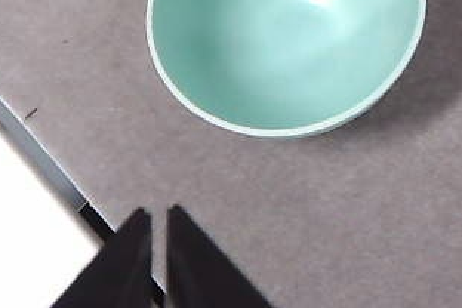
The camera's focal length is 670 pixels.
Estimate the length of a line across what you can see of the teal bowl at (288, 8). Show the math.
Actual size ≈ 12.3 cm
Edge pixels: (147, 11), (425, 11)
Size in pixels = 425 - 147 = 278 px
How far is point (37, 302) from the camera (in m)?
0.338
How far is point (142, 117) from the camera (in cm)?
35.4
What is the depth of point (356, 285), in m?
0.292
